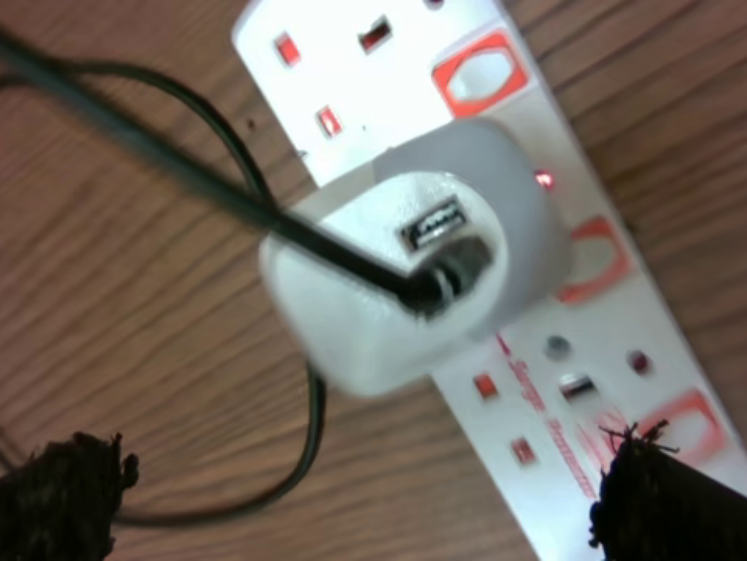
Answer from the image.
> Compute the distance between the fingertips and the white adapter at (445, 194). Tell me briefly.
About 0.054 m straight-line.
